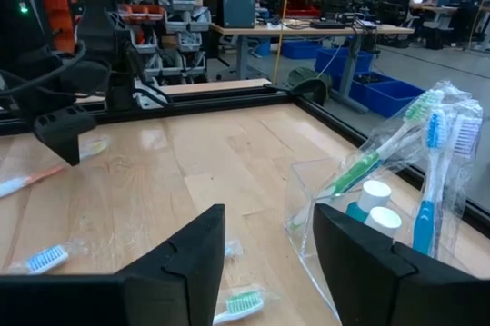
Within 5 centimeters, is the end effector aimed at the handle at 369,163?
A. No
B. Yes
A
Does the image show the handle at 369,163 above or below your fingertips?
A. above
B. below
A
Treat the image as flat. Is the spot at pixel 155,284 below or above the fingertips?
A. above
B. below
B
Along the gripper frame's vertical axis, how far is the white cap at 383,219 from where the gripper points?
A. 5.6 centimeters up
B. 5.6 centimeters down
B
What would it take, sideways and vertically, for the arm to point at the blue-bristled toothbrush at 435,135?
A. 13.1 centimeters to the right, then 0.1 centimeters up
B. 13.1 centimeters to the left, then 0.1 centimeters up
A
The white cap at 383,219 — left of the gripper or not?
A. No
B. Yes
A
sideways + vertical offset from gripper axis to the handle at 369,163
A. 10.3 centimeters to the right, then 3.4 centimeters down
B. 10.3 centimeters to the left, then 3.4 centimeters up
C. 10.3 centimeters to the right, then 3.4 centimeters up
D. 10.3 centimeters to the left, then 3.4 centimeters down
A
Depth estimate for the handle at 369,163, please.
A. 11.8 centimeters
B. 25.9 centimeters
B
